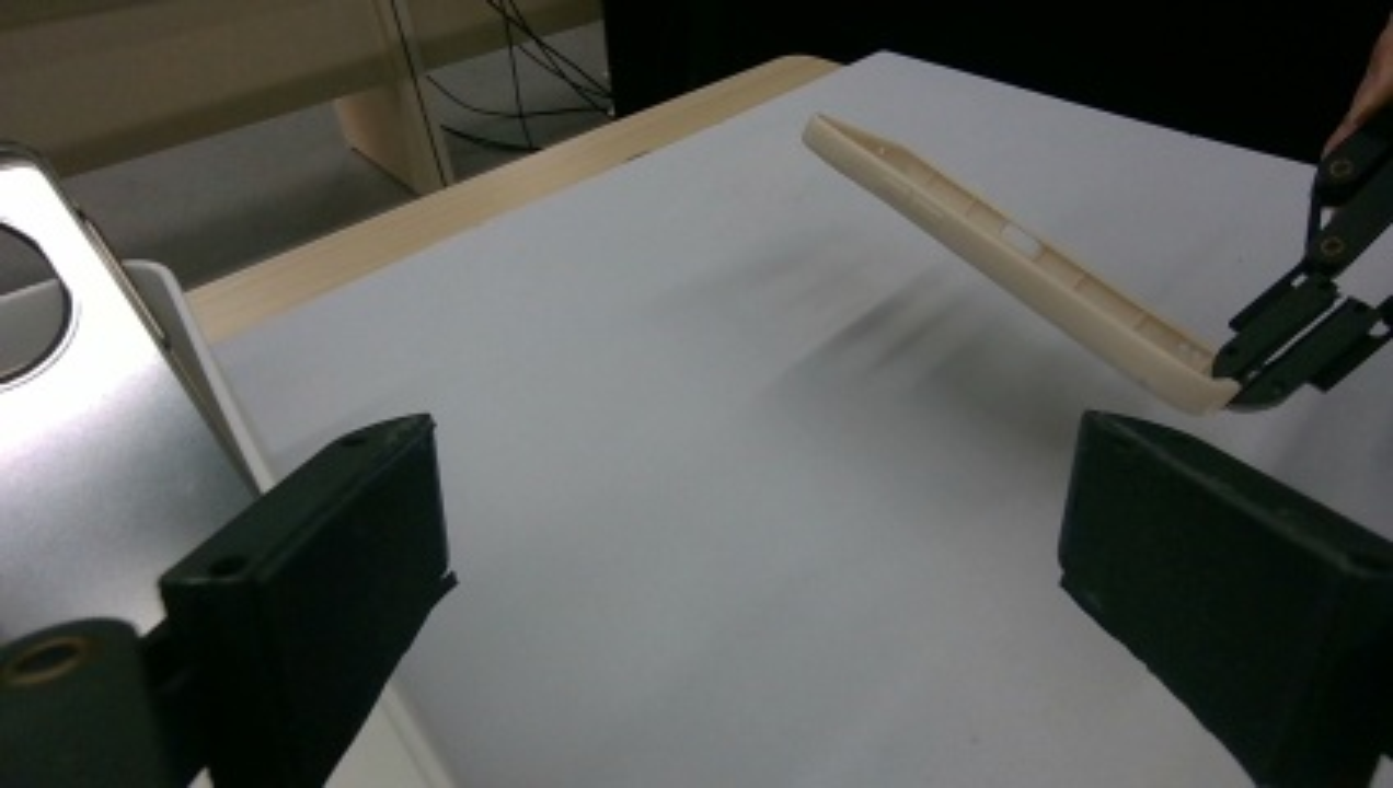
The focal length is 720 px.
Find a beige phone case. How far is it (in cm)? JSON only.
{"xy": [1108, 323], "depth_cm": 20.6}
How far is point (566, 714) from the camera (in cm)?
21.4
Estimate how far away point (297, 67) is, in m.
1.42
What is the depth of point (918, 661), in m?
0.22
